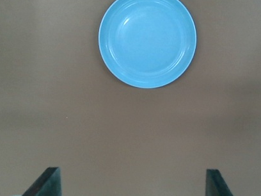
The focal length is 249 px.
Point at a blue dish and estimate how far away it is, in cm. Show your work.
Position in the image: (147, 37)
Endpoints: (98, 38), (196, 38)
Size in pixels = 196 - 98 = 98 px
Real size ≈ 20.1 cm
Distance = focal length · real size / size in pixels = 249 · 20.1 / 98 = 51.1 cm
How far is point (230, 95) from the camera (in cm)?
55.4
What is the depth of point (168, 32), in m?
0.519
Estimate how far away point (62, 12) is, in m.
0.512
